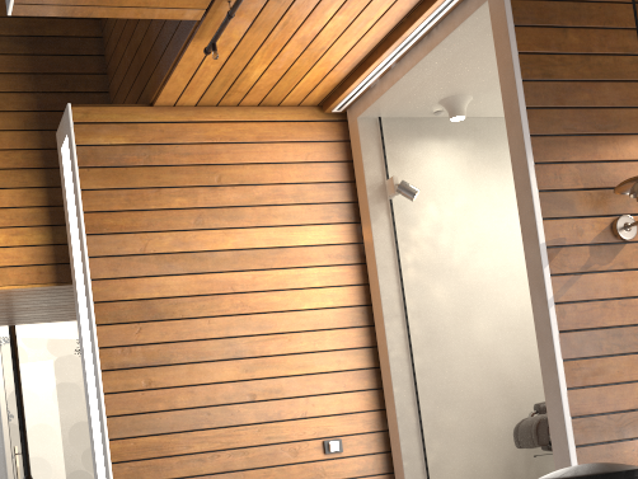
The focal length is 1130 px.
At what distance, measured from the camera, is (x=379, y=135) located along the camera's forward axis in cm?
724

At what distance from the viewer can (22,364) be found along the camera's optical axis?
33.8 ft

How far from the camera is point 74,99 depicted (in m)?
8.04

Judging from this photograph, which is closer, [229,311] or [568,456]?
[568,456]

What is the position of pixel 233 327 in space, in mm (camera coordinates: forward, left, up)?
(6804, 519, -530)

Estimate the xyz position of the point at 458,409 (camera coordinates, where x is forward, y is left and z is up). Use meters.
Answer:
(6.98, -0.87, -1.06)

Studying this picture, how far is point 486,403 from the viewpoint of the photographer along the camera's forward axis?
278 inches

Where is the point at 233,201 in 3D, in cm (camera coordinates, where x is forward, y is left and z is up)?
(699, 53, 23)

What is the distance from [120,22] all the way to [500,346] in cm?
326

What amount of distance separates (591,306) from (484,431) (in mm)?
1963

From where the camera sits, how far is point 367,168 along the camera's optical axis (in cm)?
716

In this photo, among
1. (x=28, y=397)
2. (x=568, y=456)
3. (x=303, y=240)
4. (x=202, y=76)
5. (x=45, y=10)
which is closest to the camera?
(x=568, y=456)

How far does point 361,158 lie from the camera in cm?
717

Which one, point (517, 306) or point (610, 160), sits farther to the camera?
point (517, 306)

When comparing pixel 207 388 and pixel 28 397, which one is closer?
pixel 207 388

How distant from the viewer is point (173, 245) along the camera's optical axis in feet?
22.3

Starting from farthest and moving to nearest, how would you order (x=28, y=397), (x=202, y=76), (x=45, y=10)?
(x=28, y=397)
(x=202, y=76)
(x=45, y=10)

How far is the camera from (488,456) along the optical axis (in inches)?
275

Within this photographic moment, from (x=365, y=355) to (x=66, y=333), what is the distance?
197 inches

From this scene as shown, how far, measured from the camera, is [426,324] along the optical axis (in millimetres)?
7046

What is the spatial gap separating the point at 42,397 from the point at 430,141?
496 cm

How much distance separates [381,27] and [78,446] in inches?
237

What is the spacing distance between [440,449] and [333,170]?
1.89 meters
